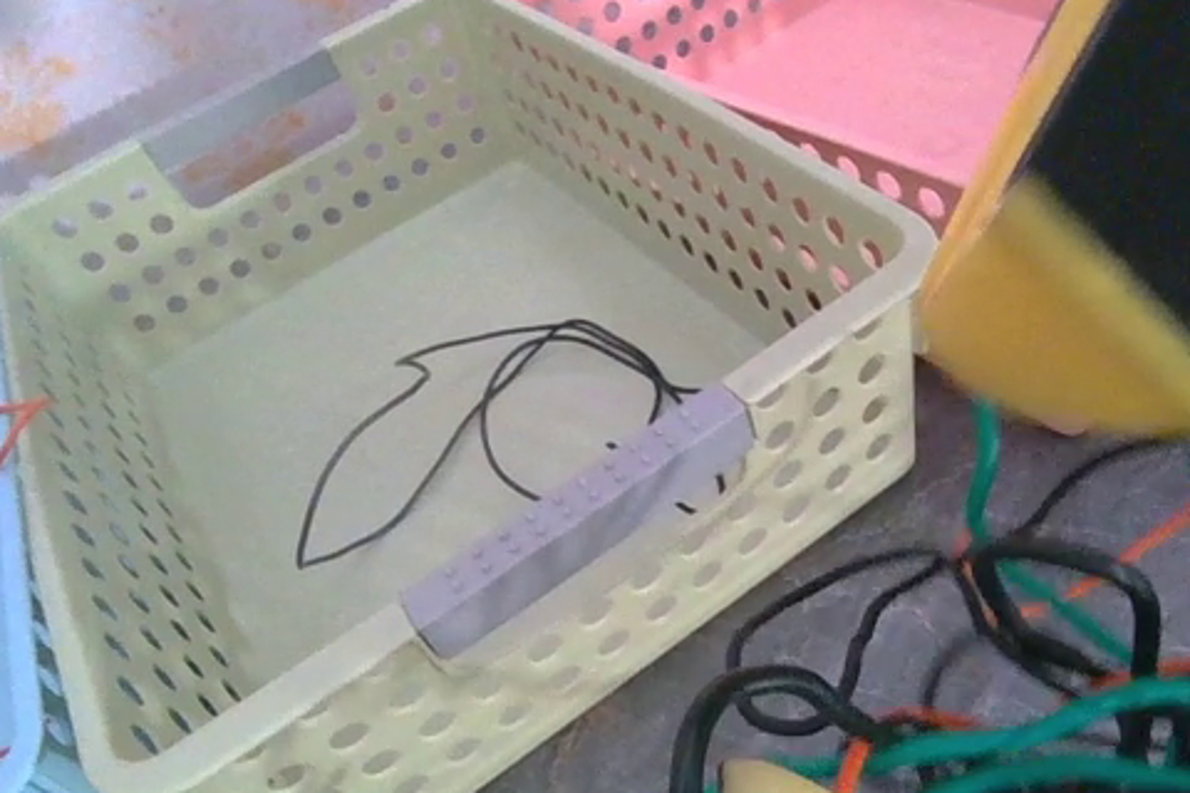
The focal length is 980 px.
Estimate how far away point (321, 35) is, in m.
0.456
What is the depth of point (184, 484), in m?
0.354
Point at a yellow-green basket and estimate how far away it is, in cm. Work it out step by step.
Position in the image: (829, 432)
Edge pixels: (55, 634), (754, 126)
Size in pixels = √((754 - 55)² + (634 - 126)²) = 864 px
Real size ≈ 21.1 cm
Depth = focal length × real size / size in pixels = 980 × 21.1 / 864 = 23.9 cm
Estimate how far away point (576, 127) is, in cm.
37.4
